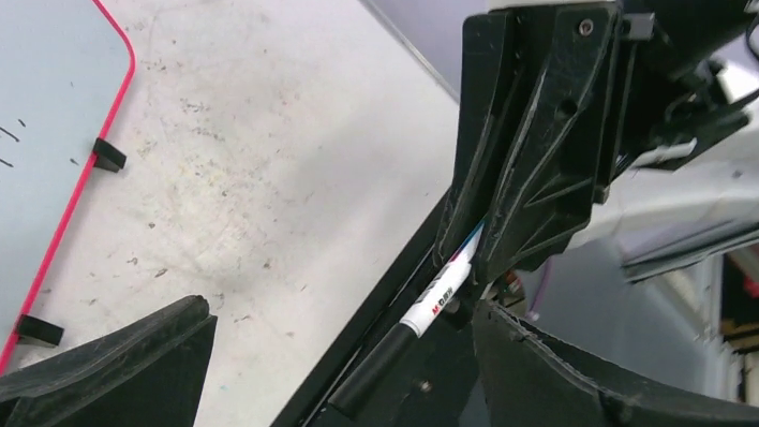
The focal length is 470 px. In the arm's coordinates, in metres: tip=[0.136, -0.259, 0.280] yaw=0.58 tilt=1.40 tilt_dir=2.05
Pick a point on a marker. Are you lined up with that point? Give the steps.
Marker: pixel (350, 397)
Going straight down, the gripper lands at: (177, 415)
Offset right in the picture ~ 0.011 m
Offset up in the picture ~ -0.025 m (measured parallel to the ground, though from here the point appears above the landing spot)
Picture right, in the arm's axes = (cos(yaw), sin(yaw)) = (cos(0.58), sin(0.58)) = (0.836, 0.548)
Picture up, in the arm's axes = (-sin(yaw), cos(yaw)) = (-0.548, 0.836)
Move = offset right * picture right + offset up * picture up = 0.011 * (0.836, 0.548) + (-0.025) * (-0.548, 0.836) = (0.023, -0.015) m
Goal = tip + move = (0.136, -0.259) + (0.023, -0.015) = (0.159, -0.274) m
Length of the move = sqrt(0.023**2 + (-0.015)**2) = 0.027 m
Lined up (within 0.02 m)? 0.027 >= 0.02, so no
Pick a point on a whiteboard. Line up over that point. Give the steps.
Whiteboard: pixel (18, 60)
Going straight down, the gripper lands at: (177, 415)
Offset right in the picture ~ -0.163 m
Offset up in the picture ~ 0.209 m
Picture right, in the arm's axes = (cos(yaw), sin(yaw)) = (cos(0.58), sin(0.58)) = (0.836, 0.548)
Picture up, in the arm's axes = (-sin(yaw), cos(yaw)) = (-0.548, 0.836)
Move = offset right * picture right + offset up * picture up = -0.163 * (0.836, 0.548) + 0.209 * (-0.548, 0.836) = (-0.251, 0.085) m
Goal = tip + move = (0.136, -0.259) + (-0.251, 0.085) = (-0.115, -0.174) m
Length of the move = sqrt((-0.251)**2 + 0.085**2) = 0.265 m
Lined up already (within 0.02 m)? 0.265 >= 0.02, so no
